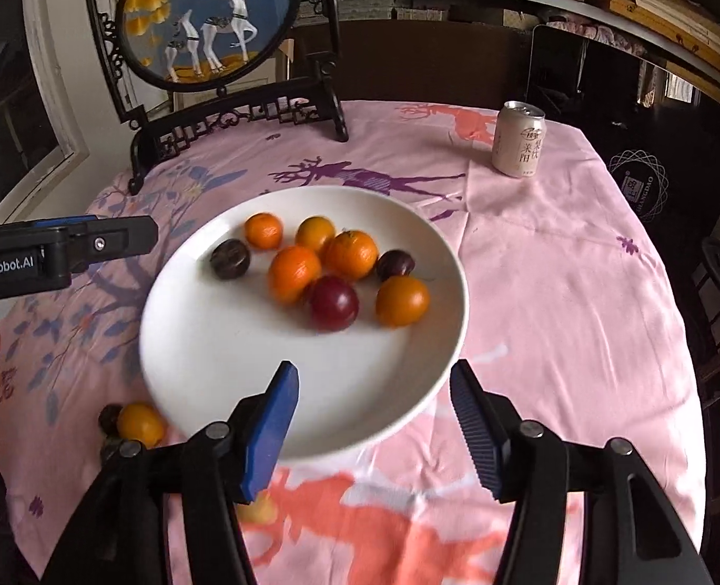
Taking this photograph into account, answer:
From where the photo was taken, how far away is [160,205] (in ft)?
1.291

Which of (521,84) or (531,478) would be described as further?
(521,84)

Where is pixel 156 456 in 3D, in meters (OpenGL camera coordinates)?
(-0.056, -0.045, -0.067)

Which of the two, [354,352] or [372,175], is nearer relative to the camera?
[354,352]

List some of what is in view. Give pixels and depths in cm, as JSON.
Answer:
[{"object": "pale drink can", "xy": [518, 139], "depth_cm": 31.9}, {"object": "dark red plum", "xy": [333, 302], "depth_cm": 21.6}]

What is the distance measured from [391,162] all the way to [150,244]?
1.079 ft

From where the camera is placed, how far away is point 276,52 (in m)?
0.941

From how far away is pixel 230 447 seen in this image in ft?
0.235

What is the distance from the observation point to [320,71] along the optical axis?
422 millimetres

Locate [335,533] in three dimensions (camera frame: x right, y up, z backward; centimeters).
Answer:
(-1.6, -14.3, -15.3)

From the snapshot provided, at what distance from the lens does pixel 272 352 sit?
0.231m

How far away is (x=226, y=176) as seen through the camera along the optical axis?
404mm

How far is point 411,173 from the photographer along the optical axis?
14.53 inches

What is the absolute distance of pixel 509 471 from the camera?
65 mm

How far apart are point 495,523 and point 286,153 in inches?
19.07

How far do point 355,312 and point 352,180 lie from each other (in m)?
0.203

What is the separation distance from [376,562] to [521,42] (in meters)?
1.206

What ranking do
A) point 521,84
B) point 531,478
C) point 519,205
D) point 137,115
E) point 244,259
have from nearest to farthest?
point 531,478, point 244,259, point 519,205, point 137,115, point 521,84
